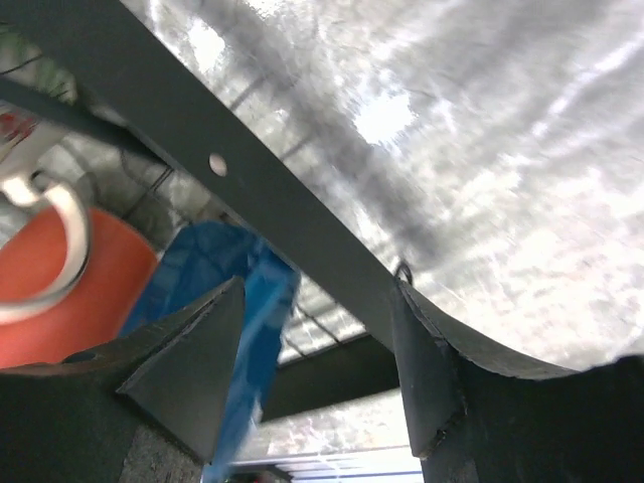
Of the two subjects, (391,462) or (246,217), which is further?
(391,462)

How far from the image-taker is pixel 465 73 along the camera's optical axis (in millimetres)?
167

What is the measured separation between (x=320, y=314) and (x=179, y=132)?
0.163 meters

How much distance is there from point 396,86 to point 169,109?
0.097 m

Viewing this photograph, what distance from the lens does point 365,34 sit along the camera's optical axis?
16.4 centimetres

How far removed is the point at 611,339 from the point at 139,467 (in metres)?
0.299

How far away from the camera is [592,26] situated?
14.8 centimetres

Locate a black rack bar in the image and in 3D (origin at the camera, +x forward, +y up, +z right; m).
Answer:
[202,151], at (0.148, 0.033, -0.048)

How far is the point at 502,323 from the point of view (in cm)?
27.4

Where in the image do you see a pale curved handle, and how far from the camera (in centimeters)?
(76,237), 19.3 centimeters

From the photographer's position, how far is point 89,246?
195mm

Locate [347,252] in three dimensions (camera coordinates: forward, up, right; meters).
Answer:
(0.196, -0.006, 0.009)

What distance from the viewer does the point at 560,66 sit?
0.159 m

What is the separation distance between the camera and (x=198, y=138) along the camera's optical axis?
14.9 centimetres

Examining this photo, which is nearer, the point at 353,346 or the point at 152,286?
the point at 152,286

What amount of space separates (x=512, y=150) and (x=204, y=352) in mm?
163

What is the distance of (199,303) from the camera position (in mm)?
115

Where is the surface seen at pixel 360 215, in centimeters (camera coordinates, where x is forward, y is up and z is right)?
(23.0, 1.4, 1.8)

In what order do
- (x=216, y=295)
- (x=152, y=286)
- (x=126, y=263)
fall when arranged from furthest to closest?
(x=126, y=263) → (x=152, y=286) → (x=216, y=295)
